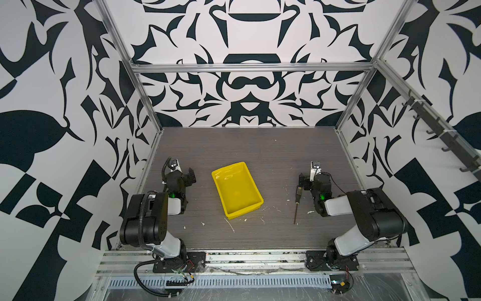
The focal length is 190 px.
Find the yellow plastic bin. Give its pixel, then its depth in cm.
(238, 193), 95.5 cm
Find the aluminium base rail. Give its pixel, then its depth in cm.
(108, 262), 76.7 cm
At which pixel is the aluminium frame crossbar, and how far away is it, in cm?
(132, 67), 93.5 cm
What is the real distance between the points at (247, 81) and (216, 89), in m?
0.18
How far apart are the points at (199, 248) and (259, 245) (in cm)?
25.1
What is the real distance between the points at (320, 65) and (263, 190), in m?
0.71
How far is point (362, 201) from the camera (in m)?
0.51
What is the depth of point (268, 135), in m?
1.25
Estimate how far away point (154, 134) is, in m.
1.27
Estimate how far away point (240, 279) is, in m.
0.72
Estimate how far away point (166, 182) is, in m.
0.72
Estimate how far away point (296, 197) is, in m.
0.92
